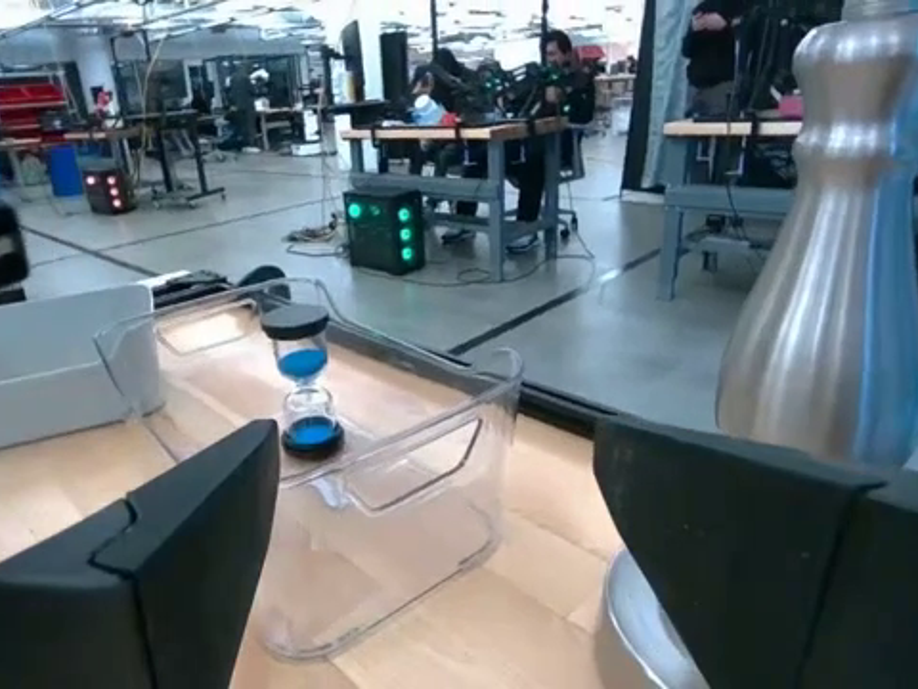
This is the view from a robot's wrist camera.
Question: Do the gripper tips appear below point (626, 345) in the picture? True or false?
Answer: true

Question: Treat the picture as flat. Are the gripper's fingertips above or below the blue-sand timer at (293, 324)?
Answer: below

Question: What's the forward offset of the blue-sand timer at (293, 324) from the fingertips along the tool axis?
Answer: ~28.8 centimetres

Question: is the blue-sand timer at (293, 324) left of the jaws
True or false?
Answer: true

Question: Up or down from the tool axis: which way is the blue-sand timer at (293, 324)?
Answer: down

